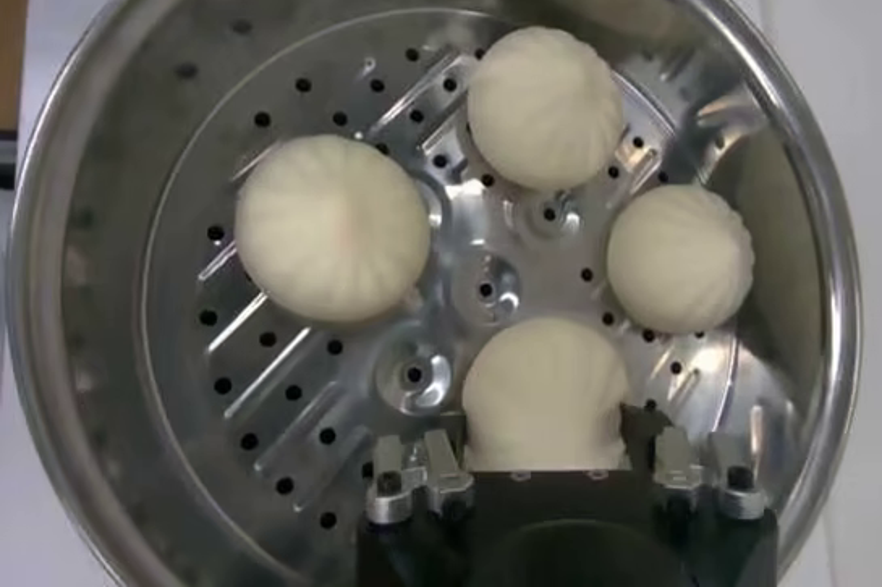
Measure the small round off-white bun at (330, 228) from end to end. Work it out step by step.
Actual size ≈ 7.2 cm
Edges: (235, 228), (429, 228)
Size in pixels = 429 - 235 = 194 px
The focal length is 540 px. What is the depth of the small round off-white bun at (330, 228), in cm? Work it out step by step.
Distance = focal length · actual size / size in pixels = 540 · 7.2 / 194 = 20.0 cm
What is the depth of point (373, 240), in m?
0.20
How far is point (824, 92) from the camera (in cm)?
46.8
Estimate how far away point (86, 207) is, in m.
0.16
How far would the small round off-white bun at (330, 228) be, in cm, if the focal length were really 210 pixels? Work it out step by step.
Distance = focal length · actual size / size in pixels = 210 · 7.2 / 194 = 7.8 cm
